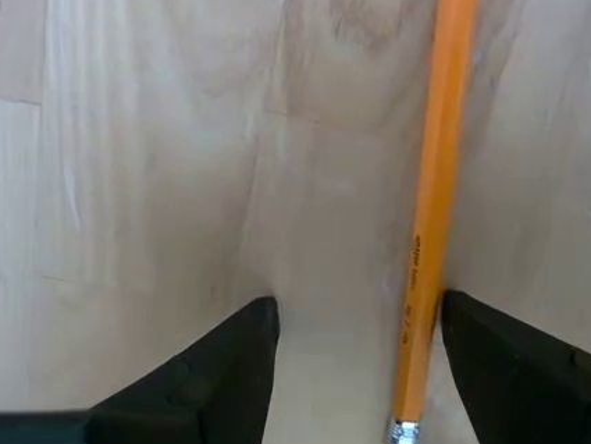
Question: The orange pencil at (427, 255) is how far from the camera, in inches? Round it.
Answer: It's 4 inches away.

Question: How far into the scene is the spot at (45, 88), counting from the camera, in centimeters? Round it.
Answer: Depth: 9 centimeters.

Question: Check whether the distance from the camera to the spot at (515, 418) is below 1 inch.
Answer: No.

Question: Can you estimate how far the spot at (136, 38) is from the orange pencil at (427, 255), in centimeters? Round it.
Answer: I'd say 7 centimeters.

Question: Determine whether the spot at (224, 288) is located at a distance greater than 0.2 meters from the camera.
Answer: No.

